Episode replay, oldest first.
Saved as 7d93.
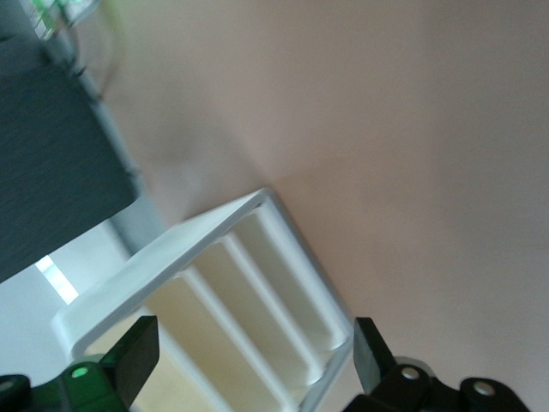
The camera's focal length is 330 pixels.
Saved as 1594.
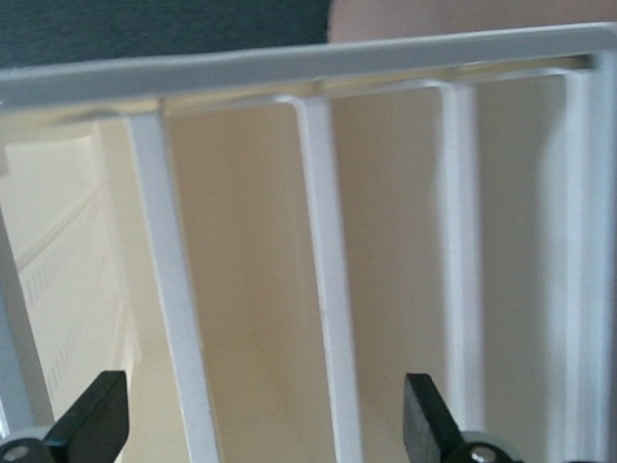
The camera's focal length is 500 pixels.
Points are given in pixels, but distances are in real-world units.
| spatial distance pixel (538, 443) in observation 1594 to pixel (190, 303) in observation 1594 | 23.6 centimetres |
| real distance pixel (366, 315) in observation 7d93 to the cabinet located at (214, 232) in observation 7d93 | 25.2 centimetres |
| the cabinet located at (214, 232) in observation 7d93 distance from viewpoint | 40.4 centimetres |
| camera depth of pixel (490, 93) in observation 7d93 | 23.8 centimetres |
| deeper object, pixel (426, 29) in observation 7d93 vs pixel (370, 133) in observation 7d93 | pixel (370, 133) in observation 7d93 |
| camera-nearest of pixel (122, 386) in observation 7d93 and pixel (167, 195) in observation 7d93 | pixel (122, 386) in observation 7d93 |
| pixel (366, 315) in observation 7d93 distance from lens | 47.9 centimetres |
